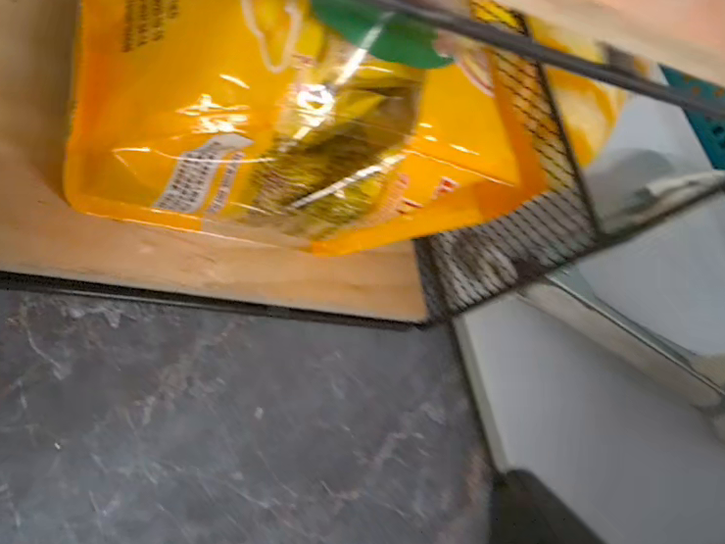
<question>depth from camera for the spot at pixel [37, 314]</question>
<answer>The camera sees the spot at pixel [37, 314] at a depth of 8.3 inches.</answer>
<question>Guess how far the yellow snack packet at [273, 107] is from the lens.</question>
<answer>The yellow snack packet at [273, 107] lies at roughly 8.2 inches from the camera.</answer>
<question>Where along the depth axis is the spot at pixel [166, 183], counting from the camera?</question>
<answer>The estimated depth of the spot at pixel [166, 183] from the camera is 8.2 inches.</answer>
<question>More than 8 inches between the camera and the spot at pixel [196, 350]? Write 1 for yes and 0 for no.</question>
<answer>1</answer>
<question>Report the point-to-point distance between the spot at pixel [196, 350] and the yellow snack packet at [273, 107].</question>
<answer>The distance of the spot at pixel [196, 350] from the yellow snack packet at [273, 107] is about 3.6 inches.</answer>
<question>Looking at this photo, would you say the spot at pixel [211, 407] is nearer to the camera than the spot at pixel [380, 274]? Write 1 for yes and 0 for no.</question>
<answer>1</answer>
